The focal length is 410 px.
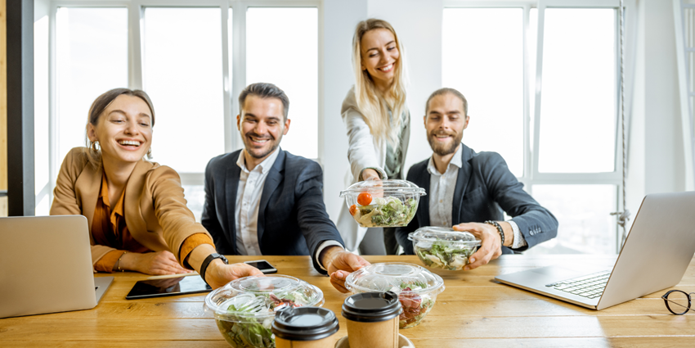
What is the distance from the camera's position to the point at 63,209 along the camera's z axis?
1590mm

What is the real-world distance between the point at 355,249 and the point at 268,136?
967mm

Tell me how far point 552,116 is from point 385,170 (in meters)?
2.33

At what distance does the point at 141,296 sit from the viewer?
1151mm

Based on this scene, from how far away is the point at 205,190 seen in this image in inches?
86.3

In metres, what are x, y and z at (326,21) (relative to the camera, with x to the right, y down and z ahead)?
(-0.17, -1.26, 3.37)

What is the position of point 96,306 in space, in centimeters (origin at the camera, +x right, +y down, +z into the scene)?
(-67, 35, 109)

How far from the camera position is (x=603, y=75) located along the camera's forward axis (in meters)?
3.84

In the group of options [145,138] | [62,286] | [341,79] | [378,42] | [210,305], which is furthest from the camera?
[341,79]

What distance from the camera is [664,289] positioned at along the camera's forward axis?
4.01ft

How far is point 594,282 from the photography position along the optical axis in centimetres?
125

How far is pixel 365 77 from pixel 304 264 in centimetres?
122

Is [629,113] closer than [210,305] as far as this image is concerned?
No

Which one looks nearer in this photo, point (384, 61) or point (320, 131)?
point (384, 61)

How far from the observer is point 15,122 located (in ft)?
5.37

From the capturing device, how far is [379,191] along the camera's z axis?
1.27 meters

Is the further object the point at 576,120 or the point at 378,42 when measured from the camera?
the point at 576,120

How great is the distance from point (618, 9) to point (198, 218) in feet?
14.5

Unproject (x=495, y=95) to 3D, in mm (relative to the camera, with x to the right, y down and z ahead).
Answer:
(1423, -753, 3895)

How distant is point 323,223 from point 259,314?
3.15 ft

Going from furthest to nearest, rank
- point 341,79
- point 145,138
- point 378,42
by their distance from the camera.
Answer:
point 341,79
point 378,42
point 145,138

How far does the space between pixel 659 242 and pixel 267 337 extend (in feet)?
3.32

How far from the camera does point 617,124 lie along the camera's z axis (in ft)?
12.6
